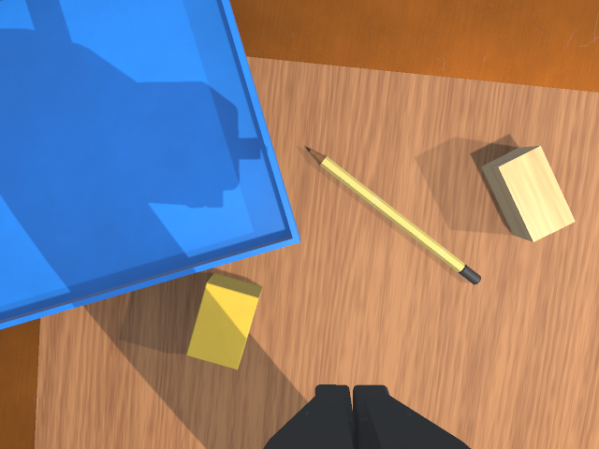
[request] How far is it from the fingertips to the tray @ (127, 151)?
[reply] 0.254 metres, roughly.
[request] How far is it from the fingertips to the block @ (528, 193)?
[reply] 0.222 metres, roughly.
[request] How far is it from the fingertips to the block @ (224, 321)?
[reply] 0.190 metres, roughly.
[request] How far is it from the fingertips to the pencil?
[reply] 0.210 metres, roughly.
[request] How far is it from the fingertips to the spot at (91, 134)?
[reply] 0.271 metres, roughly.
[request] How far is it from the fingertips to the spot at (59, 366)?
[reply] 0.285 metres, roughly.
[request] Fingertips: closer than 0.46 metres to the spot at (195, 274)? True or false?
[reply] true
